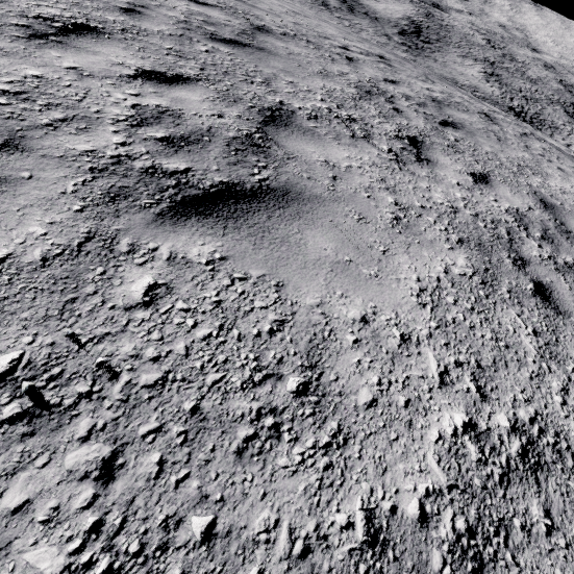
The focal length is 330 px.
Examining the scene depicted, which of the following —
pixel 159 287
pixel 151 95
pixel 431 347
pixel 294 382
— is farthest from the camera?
pixel 151 95

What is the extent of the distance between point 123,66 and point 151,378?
3.22 meters

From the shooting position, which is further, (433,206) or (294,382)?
(433,206)

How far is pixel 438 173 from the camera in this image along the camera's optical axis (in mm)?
4041

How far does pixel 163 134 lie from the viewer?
2.59 metres

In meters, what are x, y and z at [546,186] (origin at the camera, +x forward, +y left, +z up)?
(5.38, -4.38, 1.69)

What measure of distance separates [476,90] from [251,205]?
229ft

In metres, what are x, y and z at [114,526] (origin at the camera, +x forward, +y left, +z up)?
(1.04, 0.52, -0.72)

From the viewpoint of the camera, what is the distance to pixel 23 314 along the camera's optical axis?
1.38 m

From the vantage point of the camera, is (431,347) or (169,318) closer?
(169,318)

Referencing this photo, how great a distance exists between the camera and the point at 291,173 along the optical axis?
9.30 ft

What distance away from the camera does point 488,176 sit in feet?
15.3

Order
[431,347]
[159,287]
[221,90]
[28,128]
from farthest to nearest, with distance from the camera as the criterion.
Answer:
[221,90], [28,128], [431,347], [159,287]

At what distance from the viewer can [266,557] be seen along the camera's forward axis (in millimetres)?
1095

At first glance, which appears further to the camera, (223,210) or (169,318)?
(223,210)

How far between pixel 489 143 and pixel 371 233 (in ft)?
17.8

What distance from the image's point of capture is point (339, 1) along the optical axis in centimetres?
6025

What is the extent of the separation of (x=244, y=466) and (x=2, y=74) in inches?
122

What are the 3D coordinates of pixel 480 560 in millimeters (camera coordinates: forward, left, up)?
(1266, -751, -1057)

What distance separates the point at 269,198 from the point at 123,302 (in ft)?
4.36

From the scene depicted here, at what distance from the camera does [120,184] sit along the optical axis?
2.07 metres

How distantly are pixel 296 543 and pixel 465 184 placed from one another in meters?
4.27

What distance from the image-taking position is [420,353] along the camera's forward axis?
1.91 meters
